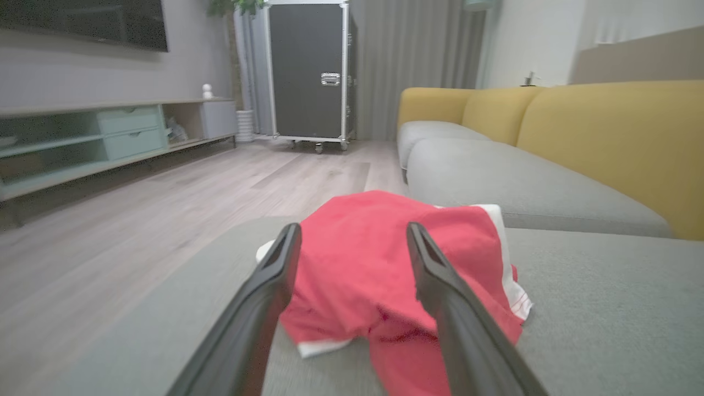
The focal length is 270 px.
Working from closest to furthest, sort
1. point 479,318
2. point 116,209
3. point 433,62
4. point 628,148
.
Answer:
point 479,318
point 628,148
point 116,209
point 433,62

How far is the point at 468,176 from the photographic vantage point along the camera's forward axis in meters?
0.807

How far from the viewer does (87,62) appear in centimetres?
159.9

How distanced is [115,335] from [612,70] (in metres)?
1.976

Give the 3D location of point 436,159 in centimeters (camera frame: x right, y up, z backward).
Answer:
(33.8, 20.3, -107.6)

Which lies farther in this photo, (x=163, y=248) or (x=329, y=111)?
(x=329, y=111)

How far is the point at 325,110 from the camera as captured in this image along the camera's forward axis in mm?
2492

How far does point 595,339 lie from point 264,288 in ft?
0.989

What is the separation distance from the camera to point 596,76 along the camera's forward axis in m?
1.355

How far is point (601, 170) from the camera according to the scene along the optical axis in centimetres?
89.7

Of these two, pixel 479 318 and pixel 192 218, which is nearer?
pixel 479 318

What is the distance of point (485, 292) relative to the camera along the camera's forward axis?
21.7 cm

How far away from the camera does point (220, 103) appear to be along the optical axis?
94.99 inches

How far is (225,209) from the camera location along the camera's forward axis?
4.566 ft

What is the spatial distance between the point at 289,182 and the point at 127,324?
1.600m

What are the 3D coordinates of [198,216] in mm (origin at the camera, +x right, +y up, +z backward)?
(-749, -29, -1298)

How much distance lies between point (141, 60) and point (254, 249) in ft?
8.160

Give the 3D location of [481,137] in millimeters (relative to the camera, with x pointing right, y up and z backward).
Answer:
(853, 485, -1767)

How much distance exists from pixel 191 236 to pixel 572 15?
2399 millimetres

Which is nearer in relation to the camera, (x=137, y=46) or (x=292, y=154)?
(x=137, y=46)

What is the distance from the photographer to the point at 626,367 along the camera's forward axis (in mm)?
206

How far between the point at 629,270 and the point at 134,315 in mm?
581

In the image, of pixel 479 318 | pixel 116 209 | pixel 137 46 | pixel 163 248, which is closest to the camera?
pixel 479 318
